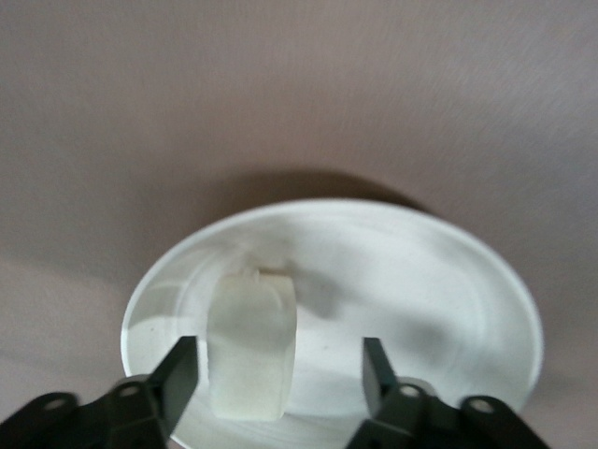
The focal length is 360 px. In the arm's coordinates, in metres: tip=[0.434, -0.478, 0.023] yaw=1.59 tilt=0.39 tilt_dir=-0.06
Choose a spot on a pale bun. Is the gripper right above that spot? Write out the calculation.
Pale bun: pixel (250, 341)
Where the gripper would land: (279, 365)
Gap right in the picture ~ -0.010 m
Gap up in the picture ~ 0.022 m
Picture right, in the arm's axes = (cos(yaw), sin(yaw)) = (cos(1.59), sin(1.59)) = (-0.019, 1.000)
Picture up, in the arm's axes = (-sin(yaw), cos(yaw)) = (-1.000, -0.019)
Move = gap right * picture right + gap up * picture up = -0.010 * (-0.019, 1.000) + 0.022 * (-1.000, -0.019) = (-0.022, -0.010) m
New position = tip + move = (0.434, -0.478) + (-0.022, -0.010) = (0.412, -0.488) m
Length of the move = sqrt((-0.022)**2 + (-0.010)**2) = 0.024 m
Lined up (within 0.02 m)? 0.024 >= 0.02, so no
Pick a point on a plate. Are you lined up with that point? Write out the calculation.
Plate: pixel (420, 290)
Where the gripper would land: (279, 365)
Gap right in the picture ~ 0.067 m
Gap up in the picture ~ 0.025 m
Picture right, in the arm's axes = (cos(yaw), sin(yaw)) = (cos(1.59), sin(1.59)) = (-0.019, 1.000)
Picture up, in the arm's axes = (-sin(yaw), cos(yaw)) = (-1.000, -0.019)
Move = gap right * picture right + gap up * picture up = 0.067 * (-0.019, 1.000) + 0.025 * (-1.000, -0.019) = (-0.026, 0.067) m
New position = tip + move = (0.434, -0.478) + (-0.026, 0.067) = (0.408, -0.411) m
Length of the move = sqrt((-0.026)**2 + 0.067**2) = 0.072 m
Lined up (within 0.02 m)? 0.072 >= 0.02, so no
